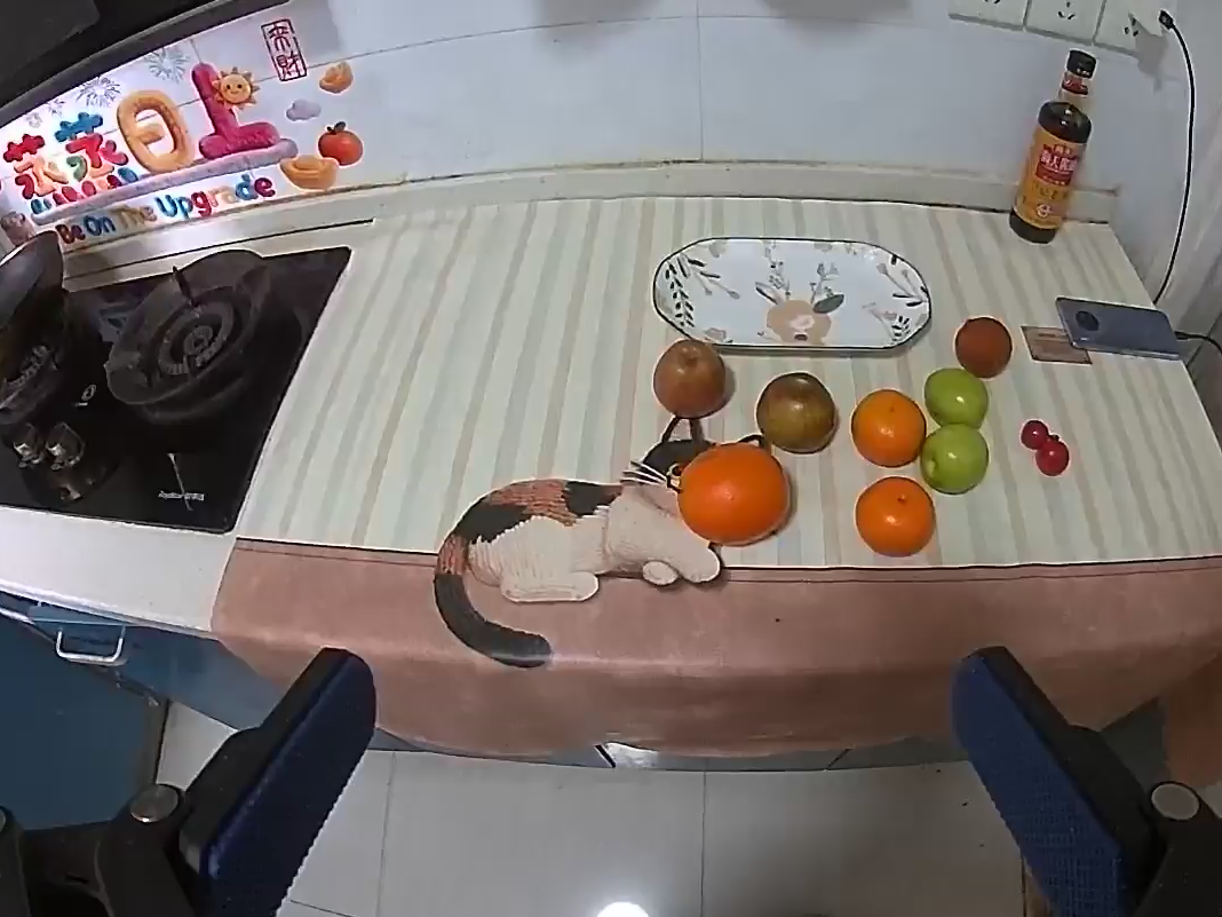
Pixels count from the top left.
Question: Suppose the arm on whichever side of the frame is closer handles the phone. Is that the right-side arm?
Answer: Yes

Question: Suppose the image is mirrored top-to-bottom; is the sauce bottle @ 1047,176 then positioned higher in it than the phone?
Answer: No

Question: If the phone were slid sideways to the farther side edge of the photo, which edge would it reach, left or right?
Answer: Left

